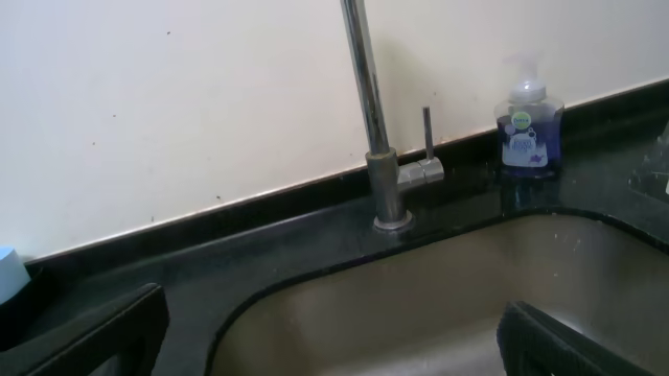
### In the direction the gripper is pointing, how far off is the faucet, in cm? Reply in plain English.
31.0 cm in the pointing direction.

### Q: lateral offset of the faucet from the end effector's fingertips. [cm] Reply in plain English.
Probably 6.8 cm to the right.

